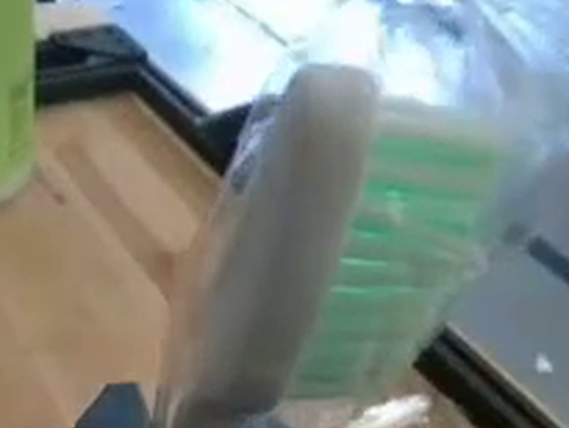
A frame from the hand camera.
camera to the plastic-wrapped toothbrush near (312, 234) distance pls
3.0 in

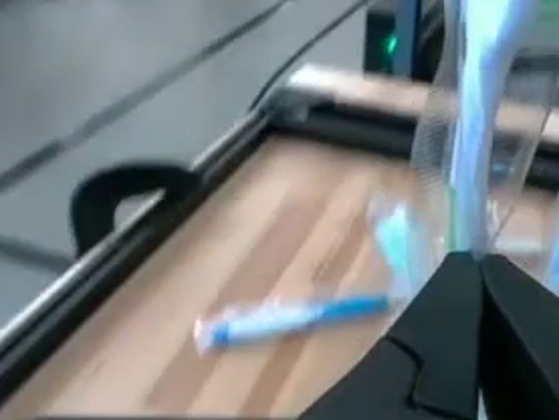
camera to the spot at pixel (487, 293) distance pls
3.4 in

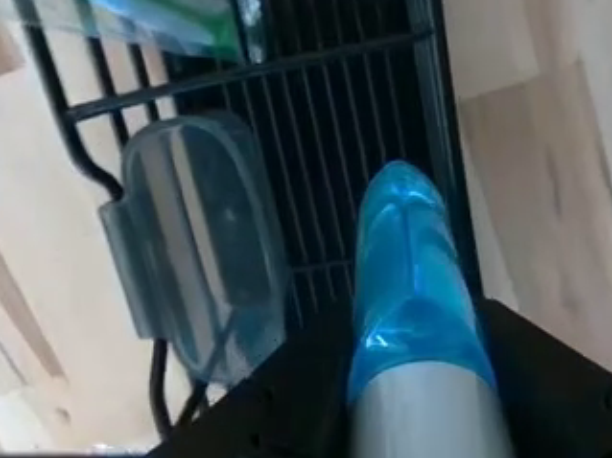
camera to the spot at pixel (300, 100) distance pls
8.0 in

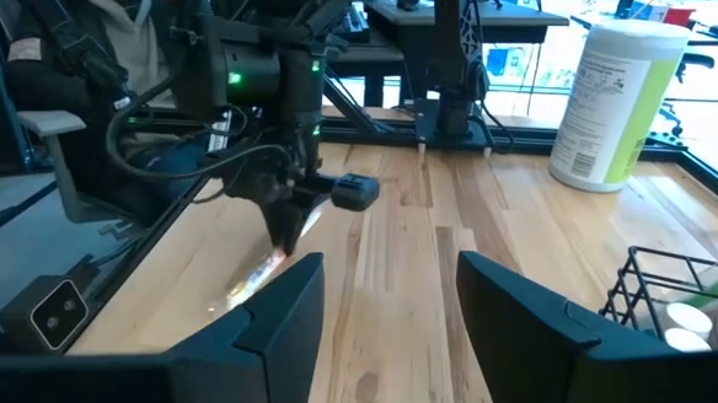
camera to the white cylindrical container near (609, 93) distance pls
19.2 in

